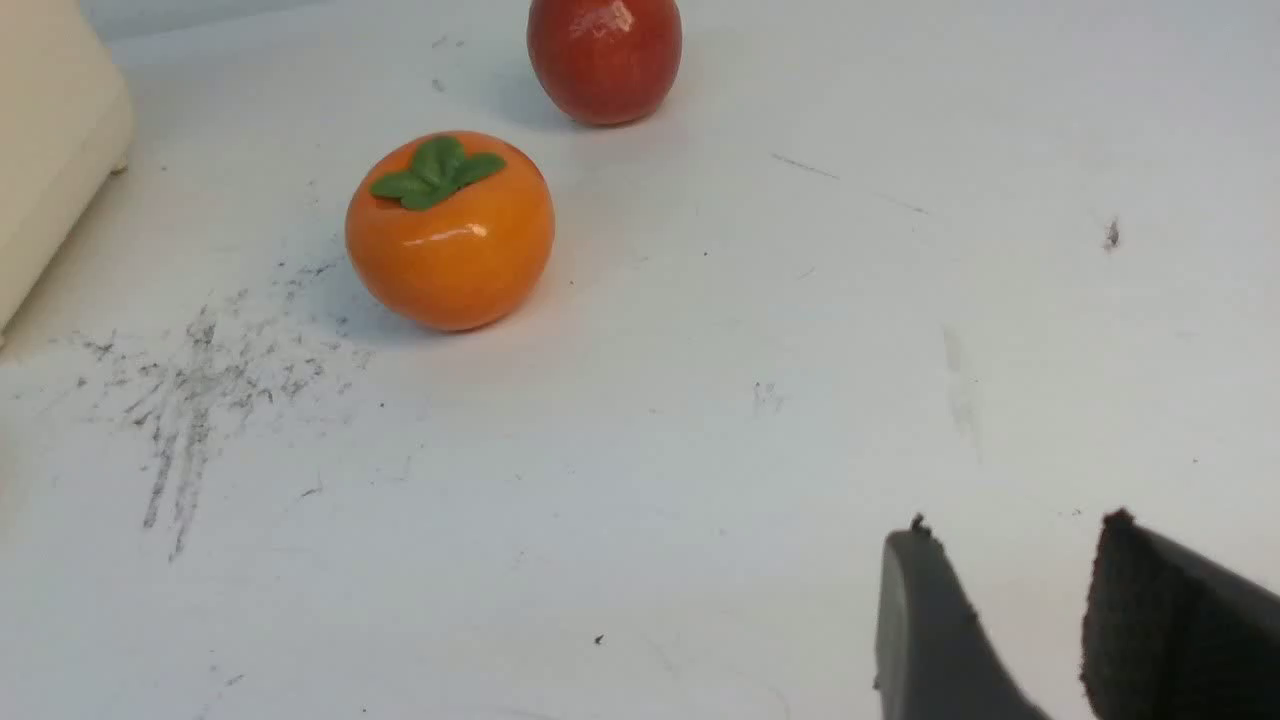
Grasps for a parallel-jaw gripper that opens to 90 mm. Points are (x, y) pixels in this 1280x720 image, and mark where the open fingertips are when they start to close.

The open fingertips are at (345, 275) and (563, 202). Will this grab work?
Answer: Yes

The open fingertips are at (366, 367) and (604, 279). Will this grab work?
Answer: No

